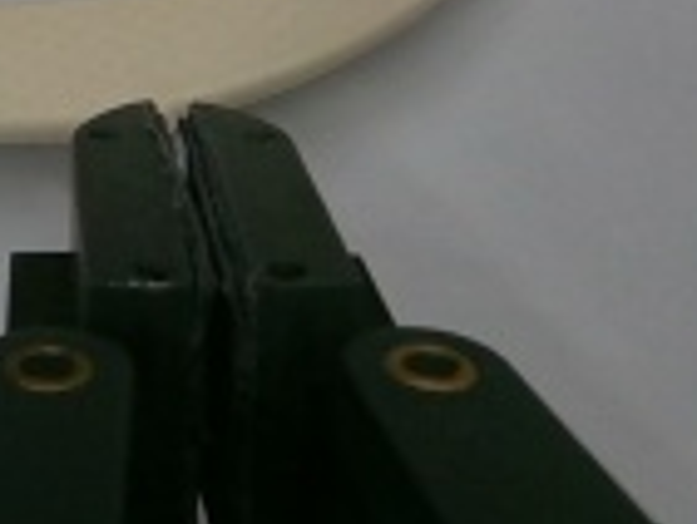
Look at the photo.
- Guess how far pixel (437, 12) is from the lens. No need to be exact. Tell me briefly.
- Roughly 140 millimeters.
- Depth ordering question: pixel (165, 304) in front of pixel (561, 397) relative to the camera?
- Yes
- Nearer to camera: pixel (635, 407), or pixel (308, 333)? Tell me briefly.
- The closer one is pixel (308, 333).
